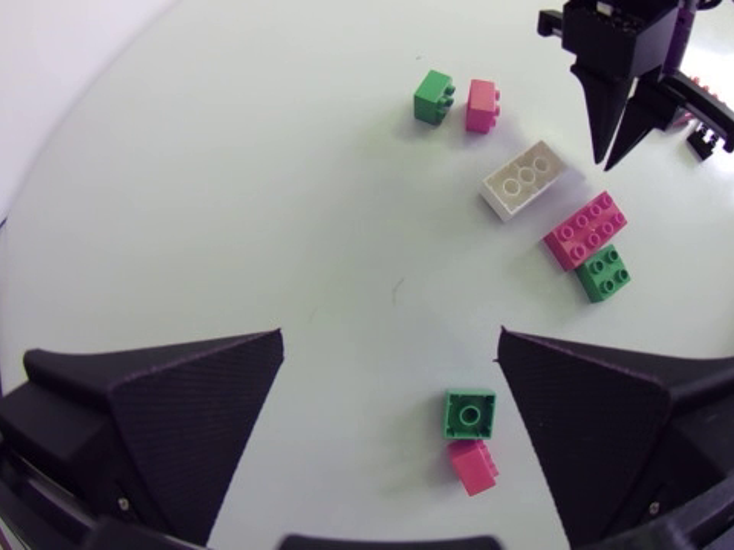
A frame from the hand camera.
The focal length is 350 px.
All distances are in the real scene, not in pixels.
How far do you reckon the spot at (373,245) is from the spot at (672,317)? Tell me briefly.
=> Somewhere around 25.7cm.
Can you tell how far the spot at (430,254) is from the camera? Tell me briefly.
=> About 24.3cm.
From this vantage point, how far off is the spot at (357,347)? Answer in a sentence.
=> It's roughly 24.0cm from the lens.
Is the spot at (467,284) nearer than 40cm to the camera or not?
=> Yes.
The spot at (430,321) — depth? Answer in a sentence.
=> The spot at (430,321) sits about 23.5cm away.
